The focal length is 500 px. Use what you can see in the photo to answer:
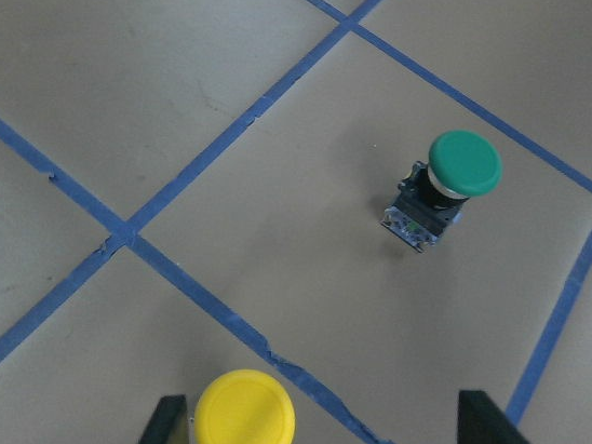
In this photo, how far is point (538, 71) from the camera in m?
0.411

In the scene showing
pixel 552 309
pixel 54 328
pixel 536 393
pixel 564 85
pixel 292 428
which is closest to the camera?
pixel 292 428

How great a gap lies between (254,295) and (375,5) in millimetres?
266

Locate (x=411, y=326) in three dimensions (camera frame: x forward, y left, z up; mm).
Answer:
(298, -68, -62)

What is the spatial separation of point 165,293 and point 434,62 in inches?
10.65

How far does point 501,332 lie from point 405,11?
0.265m

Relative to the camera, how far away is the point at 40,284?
27.2cm

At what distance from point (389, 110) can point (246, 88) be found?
0.104m

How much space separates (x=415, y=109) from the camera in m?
0.371

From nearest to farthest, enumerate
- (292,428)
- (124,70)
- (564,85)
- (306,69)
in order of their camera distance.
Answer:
(292,428)
(124,70)
(306,69)
(564,85)

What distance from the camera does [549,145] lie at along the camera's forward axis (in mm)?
378

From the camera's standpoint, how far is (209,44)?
1.200 feet

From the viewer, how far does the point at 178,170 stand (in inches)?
12.49

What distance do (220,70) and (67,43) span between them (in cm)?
10.7

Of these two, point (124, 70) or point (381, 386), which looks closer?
point (381, 386)

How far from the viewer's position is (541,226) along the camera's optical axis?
1.129ft

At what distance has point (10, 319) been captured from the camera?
262 millimetres

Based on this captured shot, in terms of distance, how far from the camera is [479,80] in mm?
395

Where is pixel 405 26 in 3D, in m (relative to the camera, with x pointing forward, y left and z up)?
(0.408, -0.088, 0.157)

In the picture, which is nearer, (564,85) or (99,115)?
(99,115)

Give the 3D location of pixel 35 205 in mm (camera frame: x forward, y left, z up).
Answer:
(291, 153, 10)

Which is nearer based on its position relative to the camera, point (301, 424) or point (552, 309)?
point (301, 424)

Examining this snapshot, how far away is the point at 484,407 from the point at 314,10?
0.343 meters
